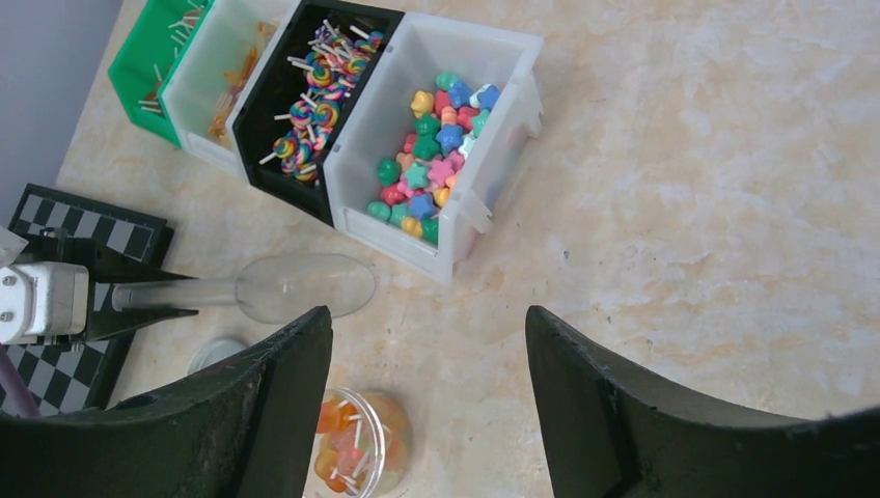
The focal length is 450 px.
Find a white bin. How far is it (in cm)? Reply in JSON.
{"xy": [438, 46], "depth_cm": 36.1}
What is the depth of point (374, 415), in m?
0.314
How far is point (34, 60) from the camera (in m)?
0.651
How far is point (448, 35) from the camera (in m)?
0.341
